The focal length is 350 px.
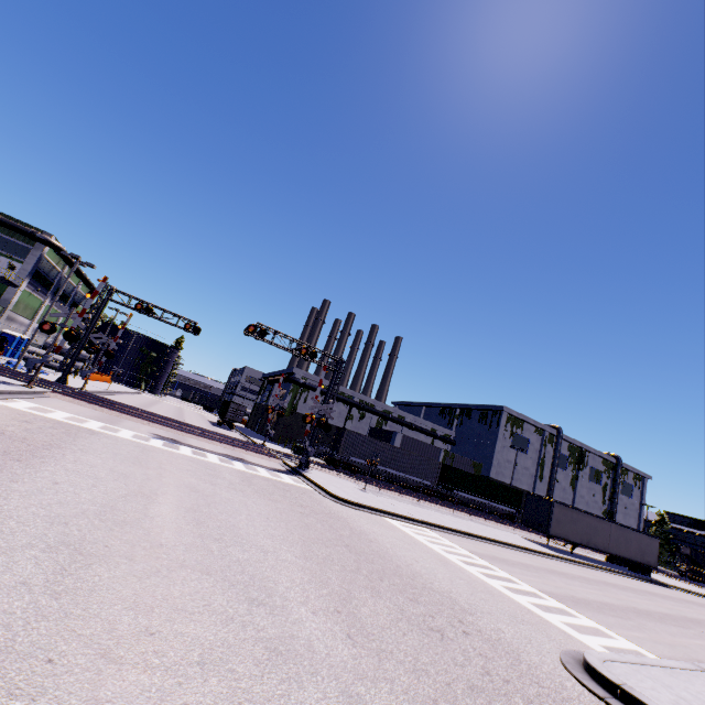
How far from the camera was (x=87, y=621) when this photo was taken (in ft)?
12.8

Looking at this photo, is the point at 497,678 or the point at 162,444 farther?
the point at 162,444

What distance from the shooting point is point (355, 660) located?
4852 mm

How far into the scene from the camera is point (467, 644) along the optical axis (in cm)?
650

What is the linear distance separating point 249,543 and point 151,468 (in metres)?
5.85

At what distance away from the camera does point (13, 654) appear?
10.5 ft

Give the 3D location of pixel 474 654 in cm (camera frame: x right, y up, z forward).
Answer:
(214, -531, 619)

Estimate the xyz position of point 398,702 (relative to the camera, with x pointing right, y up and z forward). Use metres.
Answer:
(0.56, -4.26, 4.29)

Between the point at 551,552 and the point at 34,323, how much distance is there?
2509 inches

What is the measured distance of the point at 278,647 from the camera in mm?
4574

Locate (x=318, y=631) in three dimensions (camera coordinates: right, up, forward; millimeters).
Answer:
(-502, -4171, 5266)

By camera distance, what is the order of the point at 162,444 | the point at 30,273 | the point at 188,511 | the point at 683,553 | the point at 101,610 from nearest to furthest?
the point at 101,610
the point at 188,511
the point at 162,444
the point at 30,273
the point at 683,553

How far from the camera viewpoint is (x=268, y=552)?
7766 mm

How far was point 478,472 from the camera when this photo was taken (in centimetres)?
5347

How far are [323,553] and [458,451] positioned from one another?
55.1 m

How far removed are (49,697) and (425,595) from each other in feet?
24.7

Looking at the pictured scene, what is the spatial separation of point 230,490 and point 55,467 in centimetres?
523

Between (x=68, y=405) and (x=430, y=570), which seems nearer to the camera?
(x=430, y=570)

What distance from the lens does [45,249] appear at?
42.0 meters

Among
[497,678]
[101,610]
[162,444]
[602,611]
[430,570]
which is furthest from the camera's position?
[162,444]

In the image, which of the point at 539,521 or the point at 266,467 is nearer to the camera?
the point at 266,467

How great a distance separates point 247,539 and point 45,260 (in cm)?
5286

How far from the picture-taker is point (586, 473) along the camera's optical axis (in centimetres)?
6203
